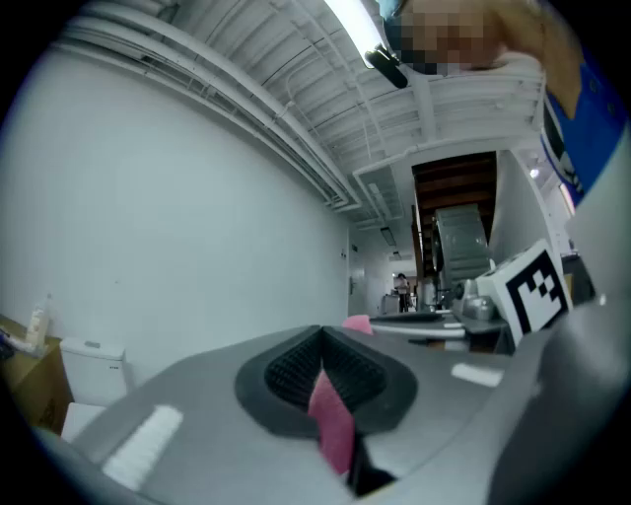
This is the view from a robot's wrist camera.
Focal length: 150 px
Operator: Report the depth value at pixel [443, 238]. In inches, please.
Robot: 50.3 in
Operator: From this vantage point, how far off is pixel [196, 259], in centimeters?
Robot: 86.2 cm
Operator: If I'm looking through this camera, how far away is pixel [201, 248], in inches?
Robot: 35.4 in
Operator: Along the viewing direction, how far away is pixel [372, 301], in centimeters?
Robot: 384.3 cm
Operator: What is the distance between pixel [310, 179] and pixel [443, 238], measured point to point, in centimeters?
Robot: 172.0 cm
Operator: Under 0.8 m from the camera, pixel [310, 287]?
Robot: No
